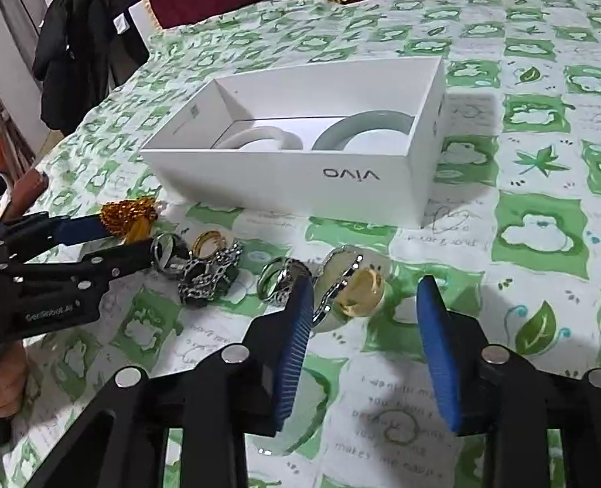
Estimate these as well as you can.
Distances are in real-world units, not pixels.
distance from the point at (276, 444) to the point at (345, 400)? Round it.
=> 3 centimetres.
How much distance lies between the point at (428, 134) and the point at (269, 221), point to point? Round it.
=> 10 centimetres.
Which is the closer of the two, the point at (428, 134) or the point at (269, 221)?
=> The point at (428, 134).
Could you work out the distance between the point at (106, 317) and the point at (516, 276)? Round it.
=> 23 centimetres.
Which object lies further away from the lens, the point at (276, 444) or the point at (257, 188)?
=> The point at (257, 188).
Estimate the camera's range to the point at (516, 276). Round it.
=> 13 centimetres.
What depth does the camera see the point at (345, 400) at? Round it.
=> 13 centimetres.
Depth of the point at (106, 317) from the viewer? Round it.
=> 20 centimetres.
